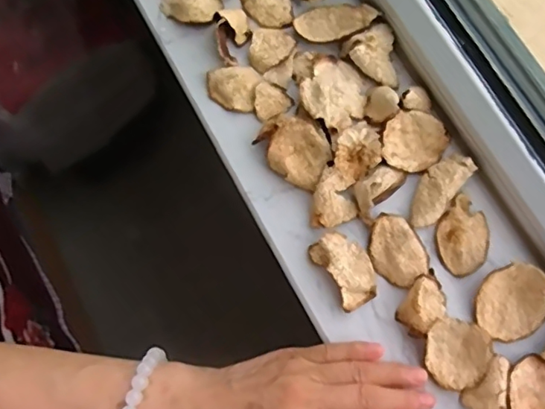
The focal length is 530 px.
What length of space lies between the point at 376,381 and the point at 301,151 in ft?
0.537

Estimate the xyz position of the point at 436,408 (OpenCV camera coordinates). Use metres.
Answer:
(0.107, 0.133, 0.339)

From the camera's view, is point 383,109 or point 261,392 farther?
point 383,109

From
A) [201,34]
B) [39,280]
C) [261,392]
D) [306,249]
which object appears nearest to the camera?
[261,392]

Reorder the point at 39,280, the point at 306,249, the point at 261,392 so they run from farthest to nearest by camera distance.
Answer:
the point at 39,280 → the point at 306,249 → the point at 261,392

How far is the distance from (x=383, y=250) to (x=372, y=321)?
4.9 cm

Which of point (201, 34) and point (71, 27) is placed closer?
point (201, 34)

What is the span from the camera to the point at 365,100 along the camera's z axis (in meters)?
0.390

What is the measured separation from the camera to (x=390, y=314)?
35.7 cm

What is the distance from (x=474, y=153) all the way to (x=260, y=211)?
0.156 m

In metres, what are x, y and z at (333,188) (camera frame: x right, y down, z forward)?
(0.043, -0.011, 0.368)

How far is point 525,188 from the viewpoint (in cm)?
34.0

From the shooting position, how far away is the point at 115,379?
0.346 m

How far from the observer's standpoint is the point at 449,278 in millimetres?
357

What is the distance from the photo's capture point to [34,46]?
948 mm

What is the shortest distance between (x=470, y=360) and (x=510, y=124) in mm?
157

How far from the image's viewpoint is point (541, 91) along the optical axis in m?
0.335

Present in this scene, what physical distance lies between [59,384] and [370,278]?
0.690 ft

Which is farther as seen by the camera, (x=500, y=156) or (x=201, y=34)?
(x=201, y=34)

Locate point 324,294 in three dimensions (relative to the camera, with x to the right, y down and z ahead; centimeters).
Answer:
(3.6, 6.2, 36.6)

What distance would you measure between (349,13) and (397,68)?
57mm

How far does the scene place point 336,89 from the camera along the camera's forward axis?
15.19 inches

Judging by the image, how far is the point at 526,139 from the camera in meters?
0.338
